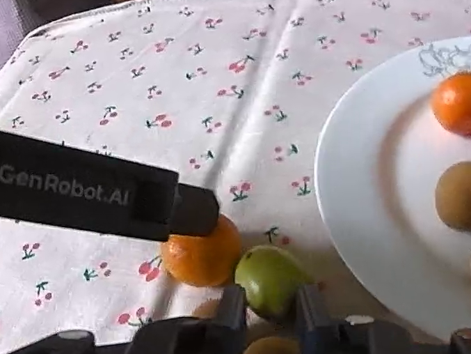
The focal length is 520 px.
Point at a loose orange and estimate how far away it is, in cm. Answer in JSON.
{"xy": [202, 254], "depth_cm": 20.5}
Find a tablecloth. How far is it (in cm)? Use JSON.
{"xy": [149, 83], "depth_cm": 34.5}
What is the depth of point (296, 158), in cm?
26.7
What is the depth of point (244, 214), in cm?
24.8
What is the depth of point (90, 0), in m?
0.597
